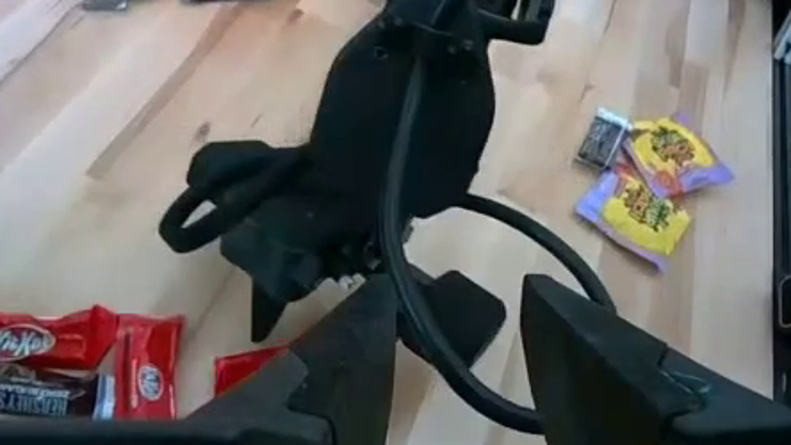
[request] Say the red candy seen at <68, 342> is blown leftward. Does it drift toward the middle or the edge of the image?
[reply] the edge
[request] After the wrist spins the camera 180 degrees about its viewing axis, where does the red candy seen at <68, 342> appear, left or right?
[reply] right
